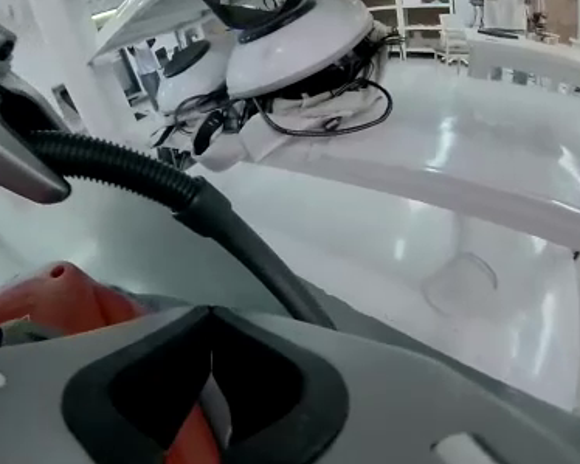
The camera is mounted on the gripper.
Q: How far is pixel (197, 322) away from pixel (304, 72)? (Unit: centimeters) Just the number.
A: 38.5
Q: Report the depth value at pixel (397, 255). (Unit: centimeters) Just the number.
A: 76.6
Q: I need to know: is pixel (197, 322) over 7.6 cm from the camera? (Y/N)
A: Y
Q: Which is nearest the camera out of pixel (306, 146) and pixel (405, 216)?
A: pixel (306, 146)
Q: How far from the camera would you say pixel (81, 64) is? (Unit: centimeters) Just the number.
A: 62.6
Q: Which is nearer to us in this shot, pixel (346, 72) or pixel (304, 72)?
A: pixel (304, 72)
